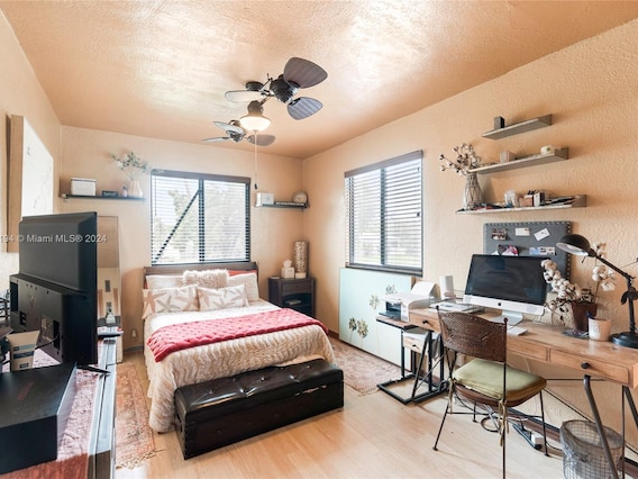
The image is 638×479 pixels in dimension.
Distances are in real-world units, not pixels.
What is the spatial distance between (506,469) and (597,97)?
2.43m

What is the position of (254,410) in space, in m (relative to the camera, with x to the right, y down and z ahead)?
(-0.46, 1.21, 2.39)

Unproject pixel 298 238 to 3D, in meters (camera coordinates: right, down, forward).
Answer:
(-0.33, -0.01, 5.39)

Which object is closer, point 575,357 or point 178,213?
point 575,357

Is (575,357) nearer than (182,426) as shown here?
Yes

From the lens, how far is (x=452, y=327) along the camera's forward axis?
7.26ft

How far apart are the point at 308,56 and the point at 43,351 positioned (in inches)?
88.2

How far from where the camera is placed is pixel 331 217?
15.7 feet

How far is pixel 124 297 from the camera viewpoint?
420 cm

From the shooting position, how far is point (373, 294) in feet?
13.1

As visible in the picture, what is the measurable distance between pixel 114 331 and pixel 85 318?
0.94 m

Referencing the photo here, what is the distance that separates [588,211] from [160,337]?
10.8 feet

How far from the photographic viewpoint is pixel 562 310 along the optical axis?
7.59ft

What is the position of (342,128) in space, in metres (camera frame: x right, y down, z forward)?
(0.27, -1.28, 3.91)

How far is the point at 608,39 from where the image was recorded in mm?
2104

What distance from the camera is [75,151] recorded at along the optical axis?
12.8 ft

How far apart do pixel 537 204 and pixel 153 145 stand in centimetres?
423

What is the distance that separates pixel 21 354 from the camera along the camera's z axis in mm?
1115

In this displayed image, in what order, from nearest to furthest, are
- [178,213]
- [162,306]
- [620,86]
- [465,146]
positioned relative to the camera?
[620,86], [465,146], [162,306], [178,213]

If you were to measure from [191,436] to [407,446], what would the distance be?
56.4 inches

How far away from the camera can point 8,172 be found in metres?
1.89

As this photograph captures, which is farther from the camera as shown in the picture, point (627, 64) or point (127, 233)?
point (127, 233)

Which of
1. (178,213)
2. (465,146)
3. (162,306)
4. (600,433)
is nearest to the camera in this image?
(600,433)
